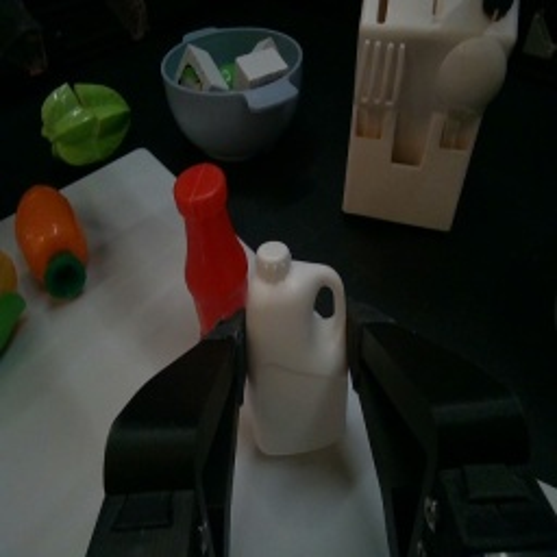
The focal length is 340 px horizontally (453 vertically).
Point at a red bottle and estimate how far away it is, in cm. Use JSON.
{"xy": [209, 257], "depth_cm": 14.2}
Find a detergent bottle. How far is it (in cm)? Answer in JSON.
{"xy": [303, 360], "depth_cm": 12.4}
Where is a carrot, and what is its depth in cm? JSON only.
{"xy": [48, 236], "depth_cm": 19.7}
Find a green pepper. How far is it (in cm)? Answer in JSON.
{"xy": [83, 114], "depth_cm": 28.6}
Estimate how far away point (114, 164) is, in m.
0.303
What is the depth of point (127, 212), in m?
0.260
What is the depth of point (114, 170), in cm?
29.6
